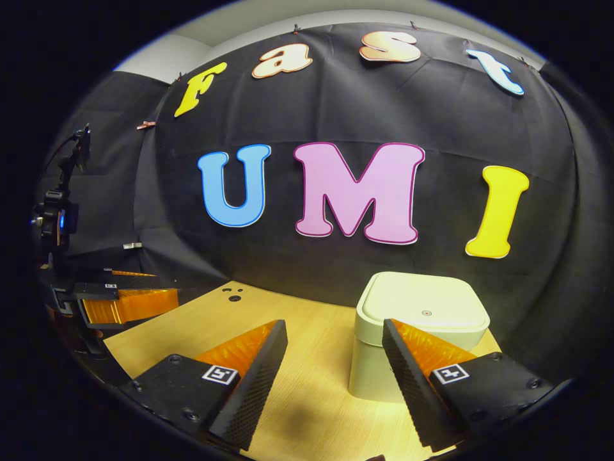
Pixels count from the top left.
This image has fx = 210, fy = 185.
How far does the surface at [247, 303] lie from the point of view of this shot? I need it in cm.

72.5

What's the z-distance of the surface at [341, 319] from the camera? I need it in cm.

62.6

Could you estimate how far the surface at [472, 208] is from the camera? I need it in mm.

402

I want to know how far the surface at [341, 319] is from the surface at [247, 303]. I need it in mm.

360

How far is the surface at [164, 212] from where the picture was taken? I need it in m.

0.748

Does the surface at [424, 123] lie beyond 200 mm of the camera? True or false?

true

